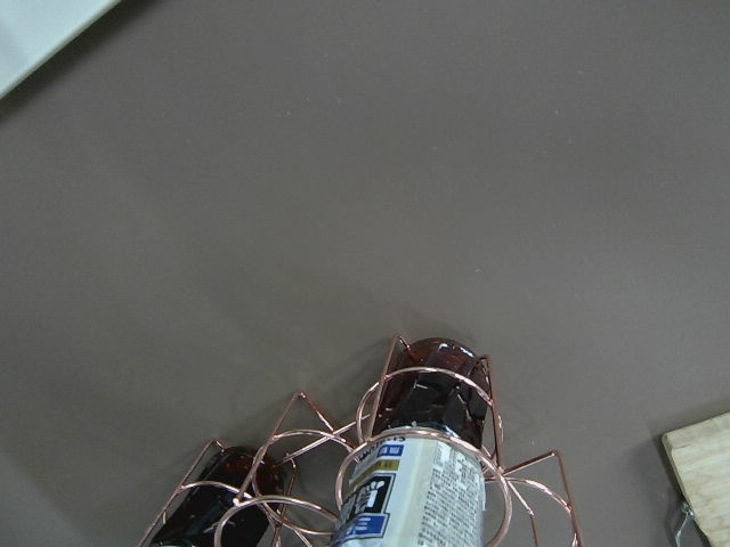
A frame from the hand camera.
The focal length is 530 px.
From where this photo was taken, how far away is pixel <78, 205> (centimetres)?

34.9 centimetres

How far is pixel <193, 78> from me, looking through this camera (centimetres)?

31.1 centimetres

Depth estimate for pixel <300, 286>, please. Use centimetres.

35.6 centimetres

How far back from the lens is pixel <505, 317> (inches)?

13.8 inches

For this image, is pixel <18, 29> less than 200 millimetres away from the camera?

no

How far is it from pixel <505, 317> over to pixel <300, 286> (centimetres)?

13.8 centimetres

